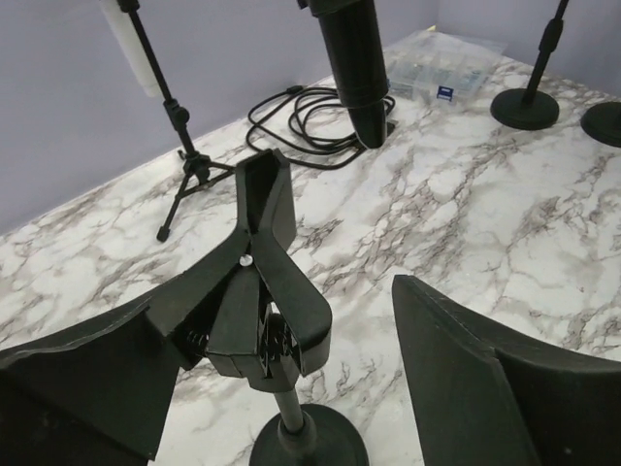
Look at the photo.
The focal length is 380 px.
Compared with the black microphone at (347, 21), is the tripod at (197, 164) on the right or the left in the picture?
a: left
b: right
Answer:
a
The black microphone at (347, 21) is fixed in place. Closer to the camera or farther from it: which way does the tripod at (197, 164) have to go to reach it?
a: farther
b: closer
Answer:
b
